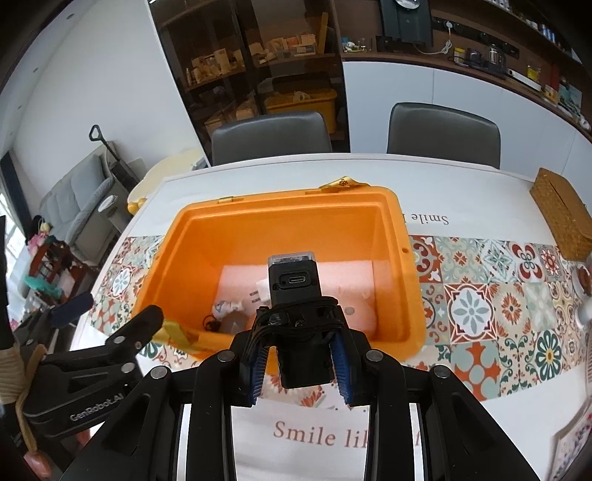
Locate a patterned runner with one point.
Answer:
(500, 296)

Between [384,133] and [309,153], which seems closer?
[309,153]

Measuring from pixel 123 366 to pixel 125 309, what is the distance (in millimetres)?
442

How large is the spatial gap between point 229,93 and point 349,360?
150.2 centimetres

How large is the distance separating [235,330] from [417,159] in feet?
1.948

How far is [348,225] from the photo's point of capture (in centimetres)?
28.9

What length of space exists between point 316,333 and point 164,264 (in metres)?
0.239

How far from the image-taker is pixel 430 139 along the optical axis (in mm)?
510

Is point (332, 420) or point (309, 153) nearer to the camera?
point (332, 420)

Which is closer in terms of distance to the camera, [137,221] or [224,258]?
[224,258]

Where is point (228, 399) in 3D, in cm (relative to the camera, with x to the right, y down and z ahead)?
(-2.4, 4.8, 6.3)

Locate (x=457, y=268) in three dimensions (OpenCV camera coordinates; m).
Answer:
(0.269, 0.023, 0.322)

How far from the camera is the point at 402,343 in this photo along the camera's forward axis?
0.148m

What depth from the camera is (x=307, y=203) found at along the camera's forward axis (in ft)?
0.892

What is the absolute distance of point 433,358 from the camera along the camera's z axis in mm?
252

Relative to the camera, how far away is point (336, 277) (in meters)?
0.341

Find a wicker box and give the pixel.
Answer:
[562,218]

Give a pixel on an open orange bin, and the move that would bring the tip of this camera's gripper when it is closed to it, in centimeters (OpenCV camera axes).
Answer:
(281, 229), offset (-2.5, -7.1, 17.7)

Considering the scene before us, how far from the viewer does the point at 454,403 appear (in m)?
0.049

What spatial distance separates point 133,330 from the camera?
0.336ft
